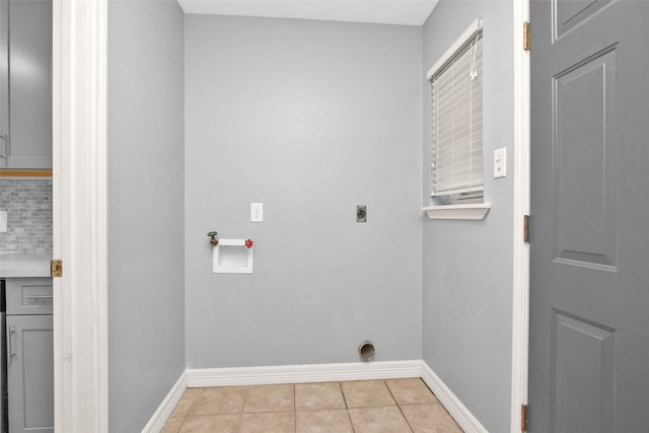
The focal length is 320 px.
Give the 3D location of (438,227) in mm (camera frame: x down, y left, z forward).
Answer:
(70, -717, 2021)

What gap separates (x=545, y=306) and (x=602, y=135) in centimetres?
63

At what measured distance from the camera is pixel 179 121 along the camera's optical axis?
6.72ft

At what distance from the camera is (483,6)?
59.5 inches

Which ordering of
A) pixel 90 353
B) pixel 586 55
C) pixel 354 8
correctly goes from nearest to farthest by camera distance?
pixel 586 55 < pixel 90 353 < pixel 354 8

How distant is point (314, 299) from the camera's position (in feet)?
7.25

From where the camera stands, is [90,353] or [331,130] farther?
[331,130]

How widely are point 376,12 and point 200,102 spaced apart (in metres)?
1.30

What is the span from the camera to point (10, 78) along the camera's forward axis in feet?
4.83

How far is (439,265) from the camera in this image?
2.01 metres

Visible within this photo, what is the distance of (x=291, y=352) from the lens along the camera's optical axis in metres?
2.19

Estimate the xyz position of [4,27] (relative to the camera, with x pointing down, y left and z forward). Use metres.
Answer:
(-0.86, 1.46, 1.47)

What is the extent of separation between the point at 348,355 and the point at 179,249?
4.36ft

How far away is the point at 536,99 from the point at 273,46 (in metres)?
1.65

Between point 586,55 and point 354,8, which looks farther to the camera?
point 354,8

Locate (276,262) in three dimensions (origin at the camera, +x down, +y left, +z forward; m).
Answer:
(0.31, 0.33, 2.19)

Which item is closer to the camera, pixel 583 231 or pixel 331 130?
pixel 583 231

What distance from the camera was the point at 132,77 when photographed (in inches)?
57.6

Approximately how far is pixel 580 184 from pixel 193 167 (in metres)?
2.03

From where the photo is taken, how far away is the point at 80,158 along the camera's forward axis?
1177 mm

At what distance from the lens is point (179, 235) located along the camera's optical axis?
205cm

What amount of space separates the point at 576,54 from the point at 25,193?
2.64 m

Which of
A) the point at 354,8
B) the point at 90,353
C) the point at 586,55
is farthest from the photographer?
the point at 354,8
